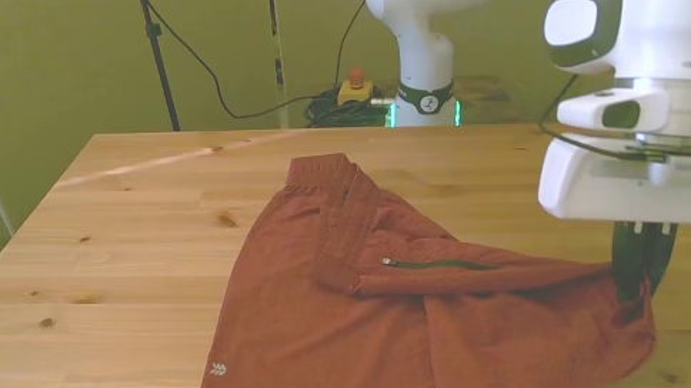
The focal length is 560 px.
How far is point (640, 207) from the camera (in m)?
0.490
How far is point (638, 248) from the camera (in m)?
0.504
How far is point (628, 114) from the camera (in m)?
0.461
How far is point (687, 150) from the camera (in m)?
0.471
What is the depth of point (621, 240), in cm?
51.2
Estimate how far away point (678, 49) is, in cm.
45.3
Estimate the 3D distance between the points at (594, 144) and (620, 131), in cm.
2.3
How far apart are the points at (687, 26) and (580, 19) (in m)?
0.092
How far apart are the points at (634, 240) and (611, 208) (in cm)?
4.2
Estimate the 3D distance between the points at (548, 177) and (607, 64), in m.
0.137
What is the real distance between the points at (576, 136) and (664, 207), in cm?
10.7
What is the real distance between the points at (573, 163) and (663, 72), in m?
0.101
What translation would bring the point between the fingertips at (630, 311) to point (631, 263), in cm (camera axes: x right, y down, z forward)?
-0.9, -4.9, -2.0
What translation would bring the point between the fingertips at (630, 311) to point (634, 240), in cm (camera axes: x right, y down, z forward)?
-0.8, -7.0, -2.3
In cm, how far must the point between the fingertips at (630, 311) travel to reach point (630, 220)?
9.3
